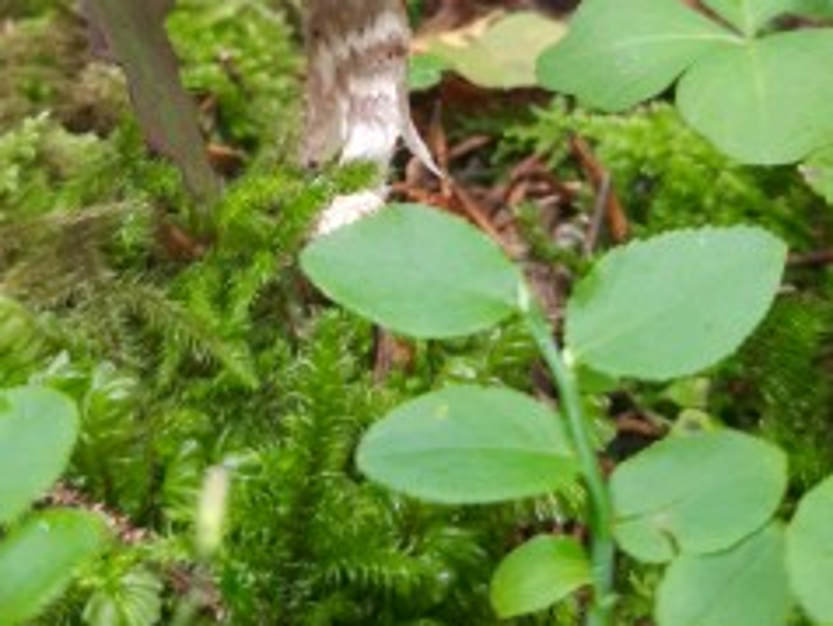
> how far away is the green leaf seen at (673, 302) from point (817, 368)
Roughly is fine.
8 centimeters
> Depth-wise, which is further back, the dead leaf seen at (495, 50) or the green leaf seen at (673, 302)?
the dead leaf
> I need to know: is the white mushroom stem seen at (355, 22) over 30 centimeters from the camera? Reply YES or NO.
YES
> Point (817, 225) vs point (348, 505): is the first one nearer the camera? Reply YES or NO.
NO
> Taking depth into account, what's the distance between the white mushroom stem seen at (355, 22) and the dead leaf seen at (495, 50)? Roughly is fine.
4 centimeters
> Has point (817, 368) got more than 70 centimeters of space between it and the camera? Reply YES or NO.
NO
